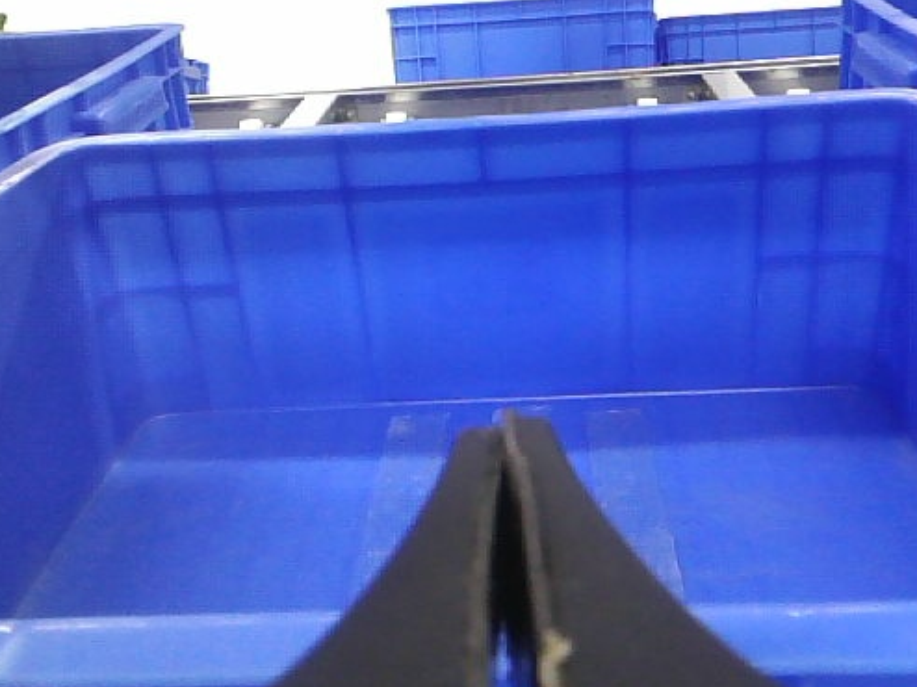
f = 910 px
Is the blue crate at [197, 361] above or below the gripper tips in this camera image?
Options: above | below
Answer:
above
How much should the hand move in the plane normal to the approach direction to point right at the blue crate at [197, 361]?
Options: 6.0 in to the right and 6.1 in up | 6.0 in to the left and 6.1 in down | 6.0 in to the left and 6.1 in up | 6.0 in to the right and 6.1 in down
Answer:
6.0 in to the left and 6.1 in down
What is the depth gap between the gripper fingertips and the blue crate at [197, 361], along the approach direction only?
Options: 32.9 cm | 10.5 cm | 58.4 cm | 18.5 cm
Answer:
32.9 cm
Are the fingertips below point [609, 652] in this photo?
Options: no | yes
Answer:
no
